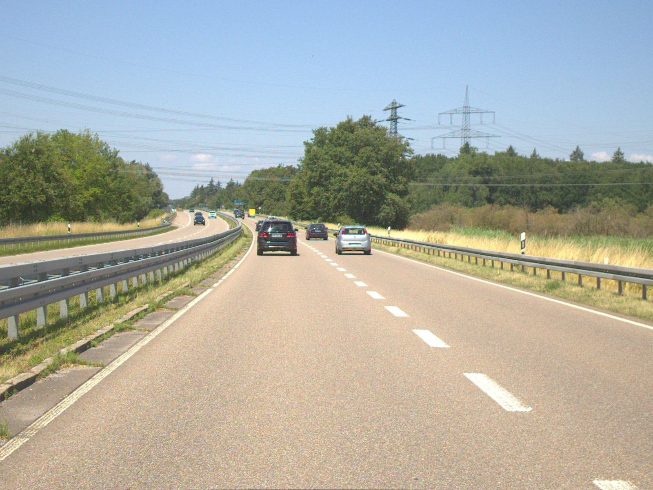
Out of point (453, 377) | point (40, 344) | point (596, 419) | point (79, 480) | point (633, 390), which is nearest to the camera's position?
point (79, 480)

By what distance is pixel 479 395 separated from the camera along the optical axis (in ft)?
40.7

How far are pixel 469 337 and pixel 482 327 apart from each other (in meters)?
1.81

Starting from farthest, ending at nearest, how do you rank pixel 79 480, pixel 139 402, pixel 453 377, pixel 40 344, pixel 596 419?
pixel 40 344, pixel 453 377, pixel 139 402, pixel 596 419, pixel 79 480

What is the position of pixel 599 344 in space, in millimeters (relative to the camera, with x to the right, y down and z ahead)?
(3439, 1248, 17700)

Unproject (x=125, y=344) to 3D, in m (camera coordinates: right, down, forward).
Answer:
(-2.47, 1.21, 17.15)

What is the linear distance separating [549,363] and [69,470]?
25.9ft

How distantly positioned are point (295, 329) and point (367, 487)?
37.6ft

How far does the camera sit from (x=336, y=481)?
26.5 ft

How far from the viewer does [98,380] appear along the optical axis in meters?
13.1

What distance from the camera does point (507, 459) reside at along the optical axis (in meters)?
9.00

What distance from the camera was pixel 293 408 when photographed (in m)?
11.4

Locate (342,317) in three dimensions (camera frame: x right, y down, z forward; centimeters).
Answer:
(25, 113, 2189)

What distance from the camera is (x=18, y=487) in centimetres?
797

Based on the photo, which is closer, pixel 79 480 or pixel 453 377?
pixel 79 480

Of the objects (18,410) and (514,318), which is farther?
(514,318)

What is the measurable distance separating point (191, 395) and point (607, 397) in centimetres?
365

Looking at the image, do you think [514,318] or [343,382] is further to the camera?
[514,318]

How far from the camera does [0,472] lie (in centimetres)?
840

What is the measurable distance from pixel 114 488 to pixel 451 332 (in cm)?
1173

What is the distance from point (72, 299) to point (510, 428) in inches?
469

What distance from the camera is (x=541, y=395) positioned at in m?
12.5

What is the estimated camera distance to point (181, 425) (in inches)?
409
